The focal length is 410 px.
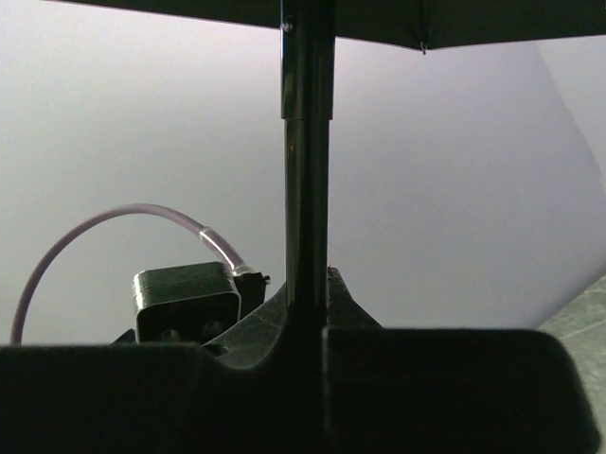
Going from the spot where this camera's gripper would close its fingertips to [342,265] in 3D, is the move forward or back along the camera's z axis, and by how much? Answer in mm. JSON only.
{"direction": "forward", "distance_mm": 497}

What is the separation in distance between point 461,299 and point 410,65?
39.5cm

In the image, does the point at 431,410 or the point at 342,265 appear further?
the point at 342,265

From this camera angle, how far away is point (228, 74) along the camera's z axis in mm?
594

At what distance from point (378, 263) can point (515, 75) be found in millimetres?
391

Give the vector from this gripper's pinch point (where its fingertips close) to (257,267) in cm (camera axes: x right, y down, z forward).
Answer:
(-7.4, 4.3, 47.8)

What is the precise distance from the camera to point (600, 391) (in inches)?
20.50

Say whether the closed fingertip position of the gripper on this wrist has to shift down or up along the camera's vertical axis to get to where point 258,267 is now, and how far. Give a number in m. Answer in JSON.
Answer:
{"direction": "down", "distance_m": 0.043}

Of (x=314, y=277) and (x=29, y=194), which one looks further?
(x=29, y=194)

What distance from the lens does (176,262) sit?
0.613m

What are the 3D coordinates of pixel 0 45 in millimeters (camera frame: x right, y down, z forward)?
(-387, -233, 552)

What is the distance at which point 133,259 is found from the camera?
602 mm

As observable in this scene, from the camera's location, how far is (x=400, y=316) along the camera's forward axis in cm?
67.1

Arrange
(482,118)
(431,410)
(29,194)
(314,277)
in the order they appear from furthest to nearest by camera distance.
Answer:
(482,118) → (29,194) → (314,277) → (431,410)

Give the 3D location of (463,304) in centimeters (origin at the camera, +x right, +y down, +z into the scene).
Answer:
(27.6, 13.2, 68.6)

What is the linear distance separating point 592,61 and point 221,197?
59.8 cm

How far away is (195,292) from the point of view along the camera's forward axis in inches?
7.39

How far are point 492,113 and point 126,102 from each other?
563 millimetres

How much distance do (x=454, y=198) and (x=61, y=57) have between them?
1.983 feet

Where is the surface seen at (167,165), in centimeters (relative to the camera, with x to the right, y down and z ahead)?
(-19.0, -8.7, 59.3)

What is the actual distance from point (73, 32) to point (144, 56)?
0.091 metres

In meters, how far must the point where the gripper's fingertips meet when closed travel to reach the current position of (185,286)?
0.073

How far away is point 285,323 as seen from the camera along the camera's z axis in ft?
0.298

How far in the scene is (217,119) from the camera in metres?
0.597

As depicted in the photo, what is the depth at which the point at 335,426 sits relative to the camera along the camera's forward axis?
3.0cm

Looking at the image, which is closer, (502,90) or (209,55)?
(209,55)

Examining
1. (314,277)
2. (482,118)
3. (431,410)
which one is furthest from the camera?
(482,118)
